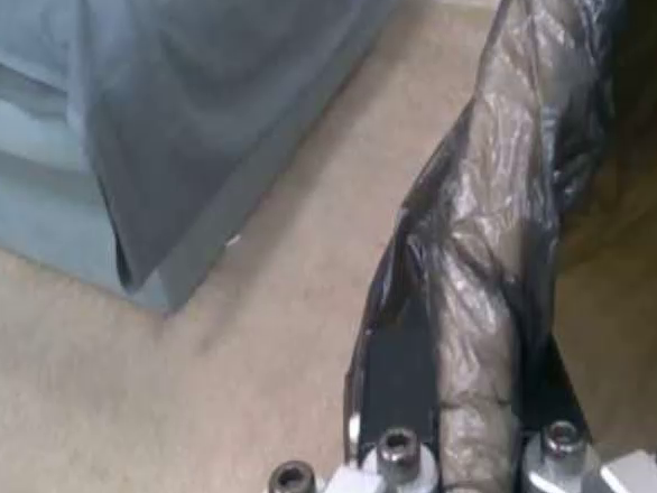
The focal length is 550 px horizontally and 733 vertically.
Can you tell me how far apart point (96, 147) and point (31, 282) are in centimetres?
36.6

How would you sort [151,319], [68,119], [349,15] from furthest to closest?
[349,15]
[151,319]
[68,119]

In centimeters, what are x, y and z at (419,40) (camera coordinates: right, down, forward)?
(18.3, -30.3, 109.8)

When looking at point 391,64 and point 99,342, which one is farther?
point 391,64

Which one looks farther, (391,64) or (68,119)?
(391,64)

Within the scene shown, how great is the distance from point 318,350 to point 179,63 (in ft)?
0.91

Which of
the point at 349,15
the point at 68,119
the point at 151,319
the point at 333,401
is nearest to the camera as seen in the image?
the point at 68,119

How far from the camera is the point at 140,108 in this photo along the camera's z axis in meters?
0.54

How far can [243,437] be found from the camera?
1.949 feet

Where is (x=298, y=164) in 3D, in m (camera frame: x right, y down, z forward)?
(-0.044, -0.096, 0.904)

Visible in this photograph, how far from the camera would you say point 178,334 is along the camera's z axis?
0.70 meters

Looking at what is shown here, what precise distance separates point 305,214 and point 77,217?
11.57 inches

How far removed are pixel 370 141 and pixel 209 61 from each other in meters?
0.35

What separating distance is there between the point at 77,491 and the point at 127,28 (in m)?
0.34

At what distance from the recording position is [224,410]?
0.62m

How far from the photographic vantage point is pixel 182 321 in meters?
0.72

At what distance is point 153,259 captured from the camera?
583mm

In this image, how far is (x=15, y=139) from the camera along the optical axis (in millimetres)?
588

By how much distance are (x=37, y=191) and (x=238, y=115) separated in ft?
0.76

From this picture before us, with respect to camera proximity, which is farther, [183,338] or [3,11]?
[183,338]

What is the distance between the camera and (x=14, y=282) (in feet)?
2.62

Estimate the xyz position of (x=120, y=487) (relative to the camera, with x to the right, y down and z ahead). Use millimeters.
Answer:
(-208, 185, 575)

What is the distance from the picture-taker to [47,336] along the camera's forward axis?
722 mm
